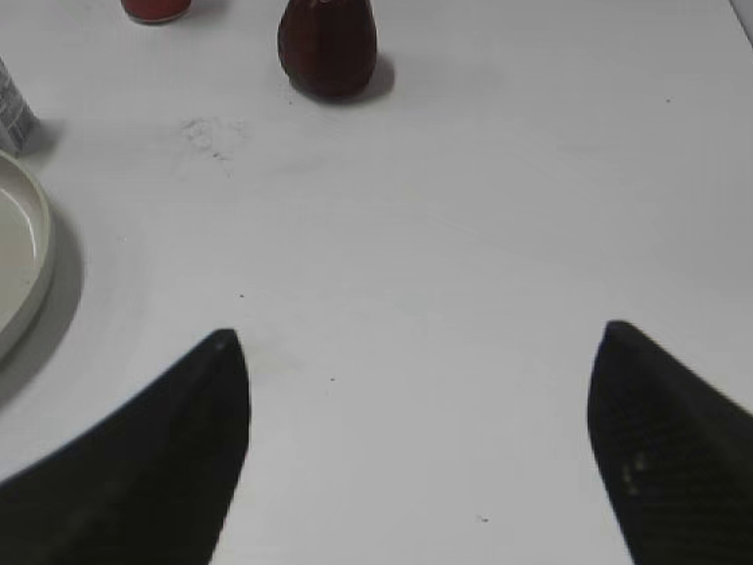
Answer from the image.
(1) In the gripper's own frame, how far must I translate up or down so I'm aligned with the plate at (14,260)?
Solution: down: 88 millimetres
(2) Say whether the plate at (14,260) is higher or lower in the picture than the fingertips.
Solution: higher
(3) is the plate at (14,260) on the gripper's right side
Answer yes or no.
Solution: no
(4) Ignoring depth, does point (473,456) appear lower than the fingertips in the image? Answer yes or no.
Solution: yes
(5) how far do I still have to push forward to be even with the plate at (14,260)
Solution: roughly 238 millimetres
